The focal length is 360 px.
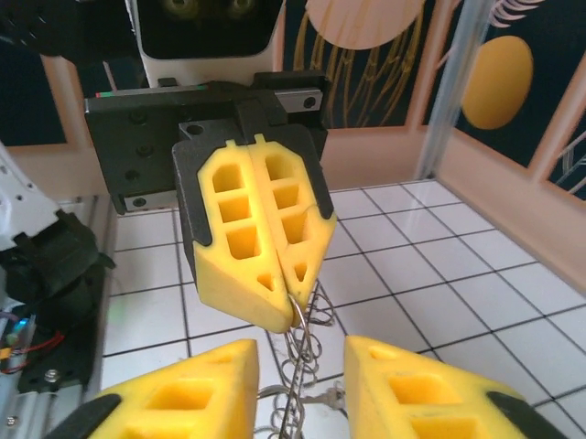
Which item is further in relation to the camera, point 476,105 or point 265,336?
point 476,105

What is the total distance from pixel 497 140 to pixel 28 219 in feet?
2.634

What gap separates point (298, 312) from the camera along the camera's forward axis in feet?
0.377

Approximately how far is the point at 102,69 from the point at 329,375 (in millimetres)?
584

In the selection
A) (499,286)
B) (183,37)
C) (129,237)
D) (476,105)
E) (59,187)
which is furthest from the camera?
(476,105)

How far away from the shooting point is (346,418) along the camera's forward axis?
39.0 centimetres

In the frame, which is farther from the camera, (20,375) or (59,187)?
(59,187)

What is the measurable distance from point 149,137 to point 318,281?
442 mm

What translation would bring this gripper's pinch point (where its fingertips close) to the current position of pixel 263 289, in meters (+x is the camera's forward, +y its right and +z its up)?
(0.020, -0.011, 0.014)

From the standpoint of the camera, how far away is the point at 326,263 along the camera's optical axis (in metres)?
0.593

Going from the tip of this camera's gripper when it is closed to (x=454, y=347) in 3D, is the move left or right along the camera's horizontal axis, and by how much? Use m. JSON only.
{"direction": "right", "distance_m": 0.212}

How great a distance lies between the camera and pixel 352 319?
1.645 ft

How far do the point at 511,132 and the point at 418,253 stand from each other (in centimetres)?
32.3

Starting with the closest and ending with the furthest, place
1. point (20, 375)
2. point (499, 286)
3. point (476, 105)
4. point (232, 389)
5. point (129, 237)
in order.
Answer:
point (232, 389), point (20, 375), point (499, 286), point (129, 237), point (476, 105)

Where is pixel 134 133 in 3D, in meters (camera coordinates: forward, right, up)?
(0.133, -0.059, 0.034)

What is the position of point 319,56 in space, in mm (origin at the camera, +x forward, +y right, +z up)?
(694, 51, 323)

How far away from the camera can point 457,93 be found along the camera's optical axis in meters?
0.807

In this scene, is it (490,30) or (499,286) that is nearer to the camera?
(499,286)

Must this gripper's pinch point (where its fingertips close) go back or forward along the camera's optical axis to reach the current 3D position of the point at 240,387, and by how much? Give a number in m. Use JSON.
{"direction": "back", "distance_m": 0.024}

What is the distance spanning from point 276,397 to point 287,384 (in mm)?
21

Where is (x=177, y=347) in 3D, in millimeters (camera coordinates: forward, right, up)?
(447, -143, -154)

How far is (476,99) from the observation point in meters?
0.773

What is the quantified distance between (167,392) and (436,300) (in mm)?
536

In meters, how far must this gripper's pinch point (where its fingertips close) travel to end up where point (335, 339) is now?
0.401

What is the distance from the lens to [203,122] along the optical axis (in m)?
0.134

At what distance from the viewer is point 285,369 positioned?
0.431m

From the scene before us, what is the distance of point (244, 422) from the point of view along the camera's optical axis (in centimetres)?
7.3
